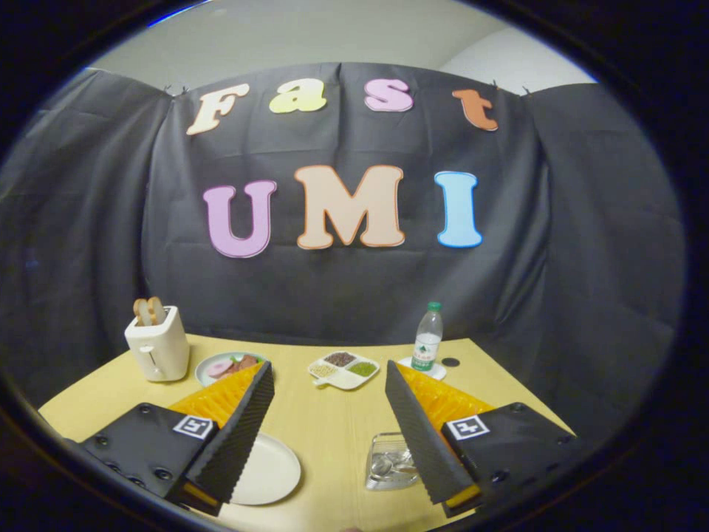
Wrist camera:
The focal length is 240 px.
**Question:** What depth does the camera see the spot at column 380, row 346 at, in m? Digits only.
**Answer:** 0.742

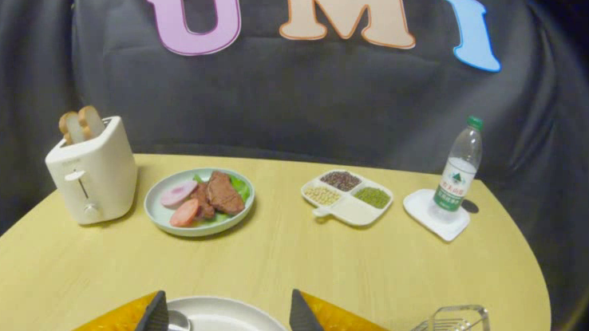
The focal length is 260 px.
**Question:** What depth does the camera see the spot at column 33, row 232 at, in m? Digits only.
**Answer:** 0.323

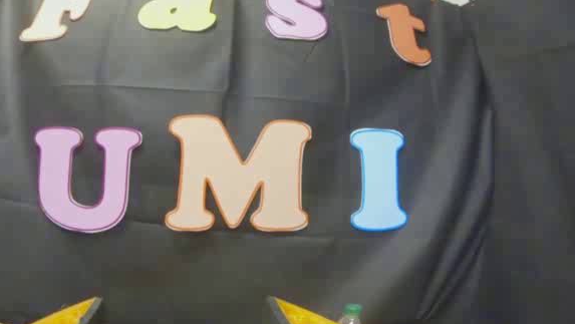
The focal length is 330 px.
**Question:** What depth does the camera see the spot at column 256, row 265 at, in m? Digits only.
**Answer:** 0.774

